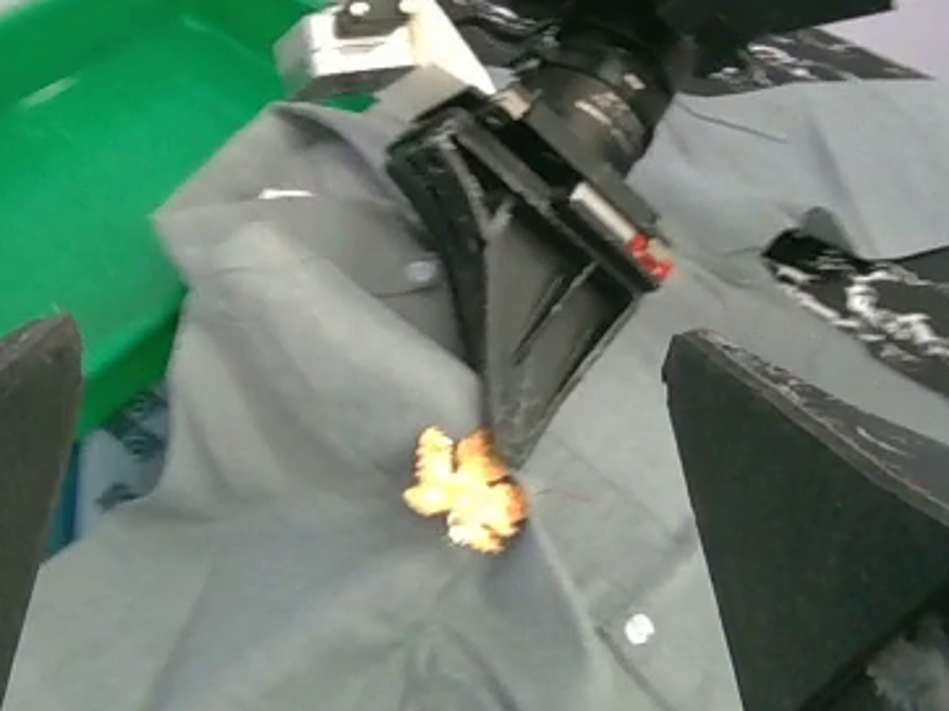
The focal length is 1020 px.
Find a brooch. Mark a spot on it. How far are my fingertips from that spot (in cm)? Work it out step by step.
Where the fingertips would meet: pixel (375, 356), depth: about 14.9 cm
Brooch: pixel (466, 490), depth: about 35.3 cm
Forward = object depth - fingertip depth = 35.3 - 14.9 = 20.4 cm
Right of the fingertips: about 2.9 cm
Down from the fingertips: about 7.3 cm
Distance = sqrt(forward^2 + right^2 + down^2) = sqrt(20.4^2 + 2.9^2 + 7.3^2) = 21.9 cm
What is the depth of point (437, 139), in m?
0.357
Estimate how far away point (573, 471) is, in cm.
48.2
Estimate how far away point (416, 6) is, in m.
0.359
